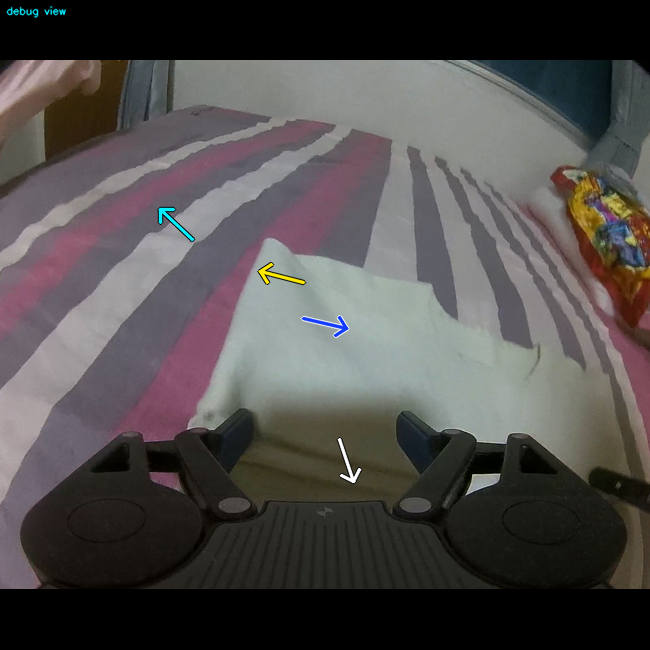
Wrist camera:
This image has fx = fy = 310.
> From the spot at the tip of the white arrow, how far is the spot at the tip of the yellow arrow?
15.2 cm
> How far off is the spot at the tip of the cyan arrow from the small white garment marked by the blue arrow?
26.3 cm
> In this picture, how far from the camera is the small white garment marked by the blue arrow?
22.0 cm
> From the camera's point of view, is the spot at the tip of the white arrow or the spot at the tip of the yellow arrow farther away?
The spot at the tip of the yellow arrow
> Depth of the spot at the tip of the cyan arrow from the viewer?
30.6 cm
